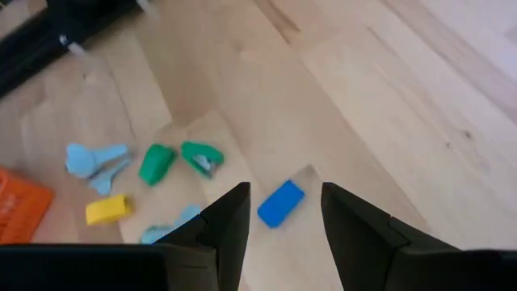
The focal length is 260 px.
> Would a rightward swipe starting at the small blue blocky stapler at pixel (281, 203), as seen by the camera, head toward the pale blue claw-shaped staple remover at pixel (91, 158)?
No.
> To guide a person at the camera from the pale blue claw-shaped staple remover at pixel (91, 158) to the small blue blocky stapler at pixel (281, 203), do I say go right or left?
Right.
